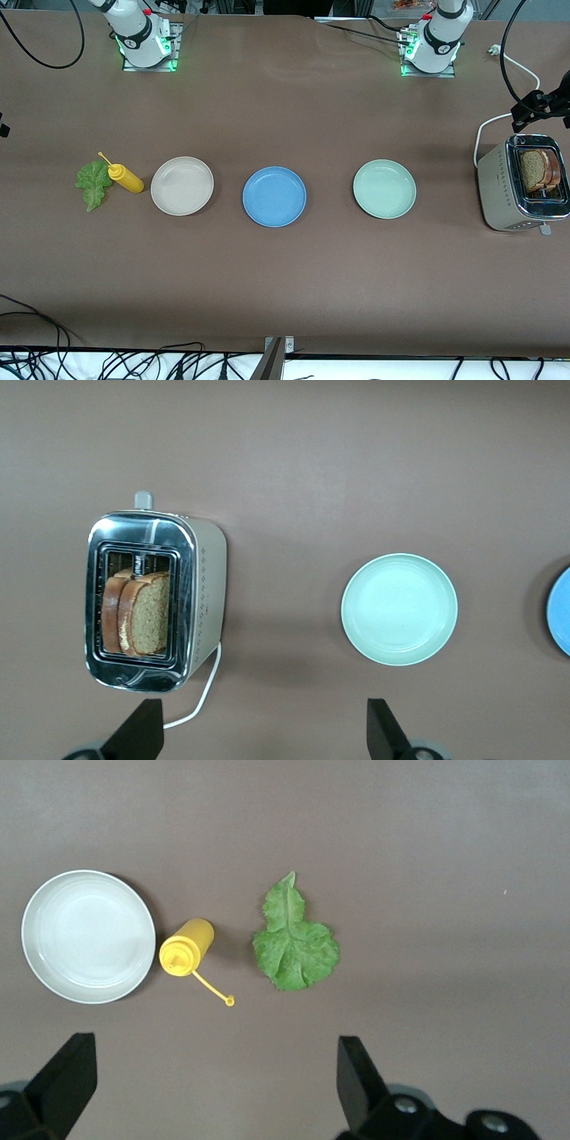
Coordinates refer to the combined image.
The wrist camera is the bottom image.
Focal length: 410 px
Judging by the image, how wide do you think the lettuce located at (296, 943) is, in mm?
94 mm, roughly.
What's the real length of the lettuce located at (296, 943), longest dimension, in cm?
Somewhere around 14.2 cm.
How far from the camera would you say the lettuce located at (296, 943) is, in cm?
I'd estimate 58.7 cm.
